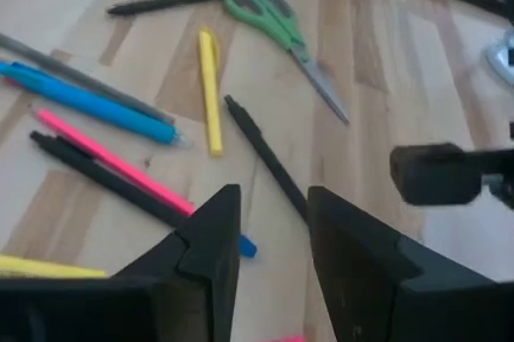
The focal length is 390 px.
<question>Trimming the image upward from its lower edge, which of the pink pen located at (x=49, y=118) or the grey pen located at (x=6, y=42) is the first to be trimmed off?</question>
<answer>The pink pen</answer>
<question>In the camera's view, would moving the gripper a little to the left bring it sideways nearer to the grey pen located at (x=6, y=42)?</question>
<answer>Yes</answer>
<question>To drag a cursor across this photo from the black pen located at (x=246, y=125) to the pink pen located at (x=49, y=118), which way would you move the mouse, left or right?</question>
<answer>Left</answer>
<question>If the yellow pen located at (x=207, y=39) were knocked directly away from the pink pen located at (x=49, y=118), would it slide toward the left or right edge of the picture?</question>
<answer>Right</answer>
<question>To separate the yellow pen located at (x=207, y=39) from the grey pen located at (x=6, y=42) by inserting the gripper between them, on which side of the yellow pen located at (x=207, y=39) does it enter in the image, right or left?</question>
<answer>Left</answer>
<question>When handing tools across in bottom-to-top image order, which of the pink pen located at (x=49, y=118) or the yellow pen located at (x=207, y=39) passes over last?</question>
<answer>The yellow pen</answer>
